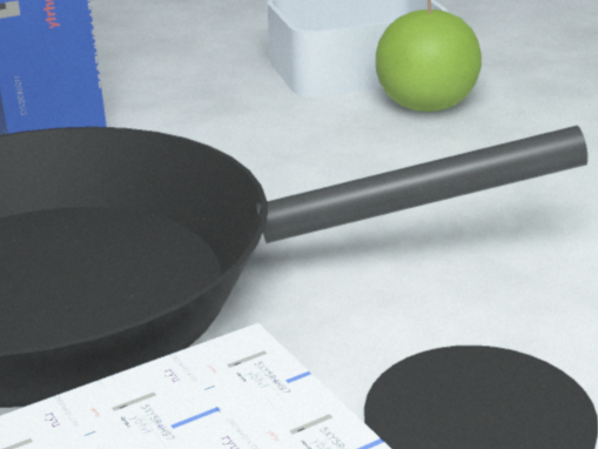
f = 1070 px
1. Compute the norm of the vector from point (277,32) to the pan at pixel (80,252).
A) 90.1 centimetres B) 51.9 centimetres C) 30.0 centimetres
C
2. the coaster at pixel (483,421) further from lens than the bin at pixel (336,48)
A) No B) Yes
A
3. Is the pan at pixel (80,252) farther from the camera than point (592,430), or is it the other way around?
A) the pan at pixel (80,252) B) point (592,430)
A
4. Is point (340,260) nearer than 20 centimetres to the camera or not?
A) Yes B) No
B
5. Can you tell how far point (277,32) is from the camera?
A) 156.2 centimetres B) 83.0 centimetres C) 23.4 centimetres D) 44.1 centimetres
B
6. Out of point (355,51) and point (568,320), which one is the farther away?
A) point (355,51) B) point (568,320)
A
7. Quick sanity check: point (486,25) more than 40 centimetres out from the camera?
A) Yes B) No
A
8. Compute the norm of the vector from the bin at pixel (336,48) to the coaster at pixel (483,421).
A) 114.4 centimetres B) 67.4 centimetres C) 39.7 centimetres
C
